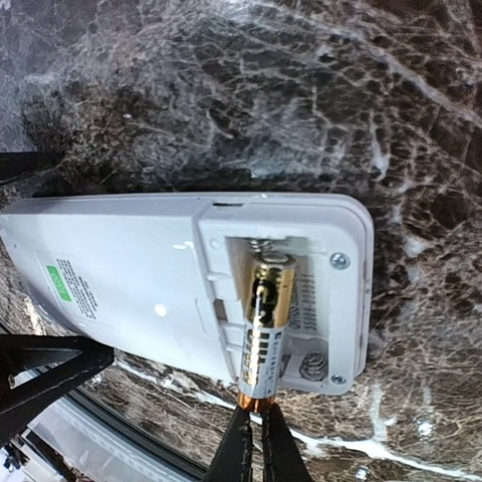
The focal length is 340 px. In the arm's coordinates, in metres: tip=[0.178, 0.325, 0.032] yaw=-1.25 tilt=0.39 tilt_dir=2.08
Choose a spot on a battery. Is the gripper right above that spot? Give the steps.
Battery: at (272, 271)
Where the gripper would land: (279, 369)
Error right in the image ≈ 0.002 m
Error up in the image ≈ 0.049 m
Image right, in the arm's axes = (cos(yaw), sin(yaw)) = (cos(-1.25), sin(-1.25)) = (0.315, -0.949)
Image up, in the arm's axes = (-sin(yaw), cos(yaw)) = (0.949, 0.315)
Move = error right · image right + error up · image up = 0.002 · (0.315, -0.949) + 0.049 · (0.949, 0.315) = (0.047, 0.014) m
Target = tip + move = (0.178, 0.325) + (0.047, 0.014) = (0.225, 0.339) m
Length of the move = √(0.047² + 0.014²) = 0.049 m
Lined up (within 0.02 m)? 0.049 ≥ 0.02, so no
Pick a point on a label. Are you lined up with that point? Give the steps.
Label: at (263, 343)
Where the gripper would land: (279, 369)
Error right in the image ≈ 0.001 m
Error up in the image ≈ 0.031 m
Image right, in the arm's axes = (cos(yaw), sin(yaw)) = (cos(-1.25), sin(-1.25)) = (0.315, -0.949)
Image up, in the arm's axes = (-sin(yaw), cos(yaw)) = (0.949, 0.315)
Move = error right · image right + error up · image up = 0.001 · (0.315, -0.949) + 0.031 · (0.949, 0.315) = (0.030, 0.009) m
Target = tip + move = (0.178, 0.325) + (0.030, 0.009) = (0.208, 0.334) m
Length of the move = √(0.030² + 0.009²) = 0.031 m
Lined up (within 0.02 m)? 0.031 ≥ 0.02, so no
